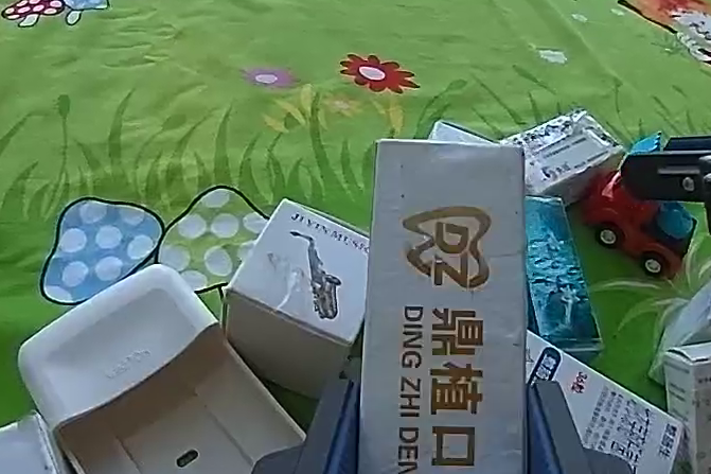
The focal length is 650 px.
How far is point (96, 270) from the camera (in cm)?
21.3
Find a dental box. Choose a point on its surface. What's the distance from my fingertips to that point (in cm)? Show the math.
Where the fingertips would meet: pixel (437, 398), depth ≈ 13.1 cm
Dental box: pixel (443, 343), depth ≈ 11.7 cm
Ahead = object depth - fingertip depth = 11.7 - 13.1 = -1.4 cm
Right of the fingertips ≈ 0.1 cm
Down from the fingertips ≈ -1.4 cm
Straight-line distance = sqrt(ahead^2 + right^2 + down^2) = sqrt((-1.4)^2 + 0.1^2 + (-1.4)^2) = 2.0 cm
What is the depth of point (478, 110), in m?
0.340
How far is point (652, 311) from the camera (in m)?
0.282
